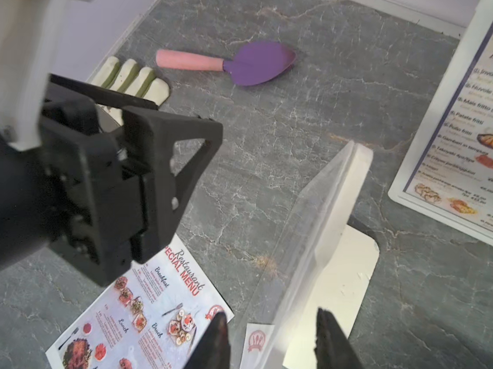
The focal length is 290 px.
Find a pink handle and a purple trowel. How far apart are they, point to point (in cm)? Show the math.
Pink handle: at (170, 58), depth ≈ 44.7 cm
Purple trowel: at (263, 58), depth ≈ 43.1 cm
Offset in the image plane ≈ 14.3 cm
Depth offset = 44.7 - 43.1 = 1.6 cm
Distance = √(offset in the image plane² + depth offset²) = √(14.3² + 1.6²) = 14.4 cm
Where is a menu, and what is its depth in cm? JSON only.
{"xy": [118, 357], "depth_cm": 34.2}
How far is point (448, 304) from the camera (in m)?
0.292
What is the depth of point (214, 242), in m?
0.362
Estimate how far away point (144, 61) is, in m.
0.493
